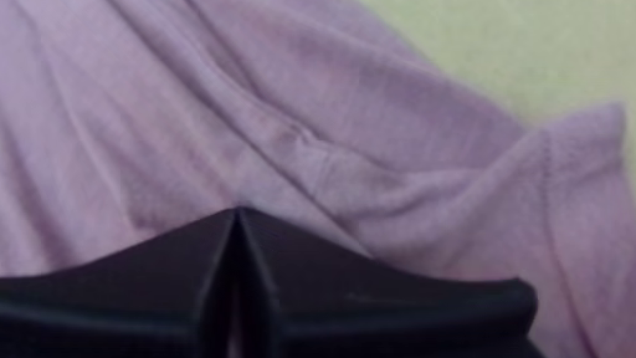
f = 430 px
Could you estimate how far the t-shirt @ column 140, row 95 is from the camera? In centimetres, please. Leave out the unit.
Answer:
10.9
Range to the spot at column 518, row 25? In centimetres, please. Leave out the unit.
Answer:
12.6
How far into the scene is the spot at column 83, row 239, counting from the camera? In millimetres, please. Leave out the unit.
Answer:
108
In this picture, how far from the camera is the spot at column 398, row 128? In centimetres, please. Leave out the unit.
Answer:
11.2
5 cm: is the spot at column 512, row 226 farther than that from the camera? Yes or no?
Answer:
Yes
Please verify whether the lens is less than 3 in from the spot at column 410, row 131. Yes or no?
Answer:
No
